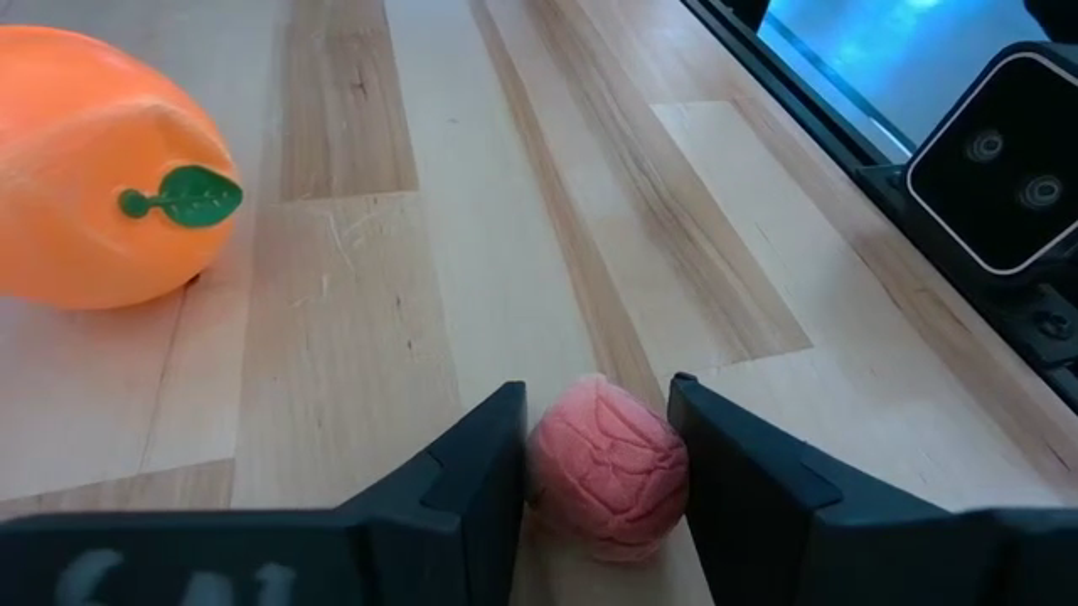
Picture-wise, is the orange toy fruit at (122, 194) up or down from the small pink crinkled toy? up
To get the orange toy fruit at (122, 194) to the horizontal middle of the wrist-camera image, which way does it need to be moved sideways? right
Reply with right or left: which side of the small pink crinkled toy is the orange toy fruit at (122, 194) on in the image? left
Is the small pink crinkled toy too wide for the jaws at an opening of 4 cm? no
